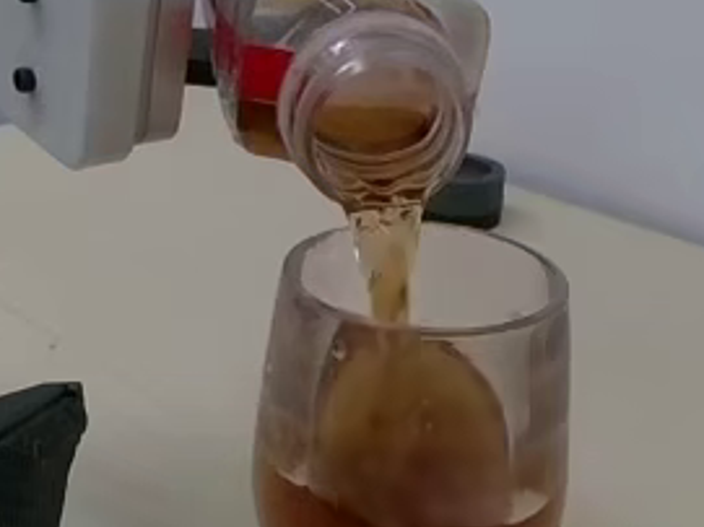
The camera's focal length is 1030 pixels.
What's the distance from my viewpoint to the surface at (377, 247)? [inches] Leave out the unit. 8.7
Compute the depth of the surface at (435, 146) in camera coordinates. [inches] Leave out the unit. 8.3
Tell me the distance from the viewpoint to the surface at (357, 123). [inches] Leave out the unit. 8.1
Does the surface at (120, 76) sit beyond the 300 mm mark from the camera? No.
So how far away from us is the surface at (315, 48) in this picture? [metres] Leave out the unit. 0.205
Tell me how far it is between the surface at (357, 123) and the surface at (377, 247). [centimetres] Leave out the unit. 3.0
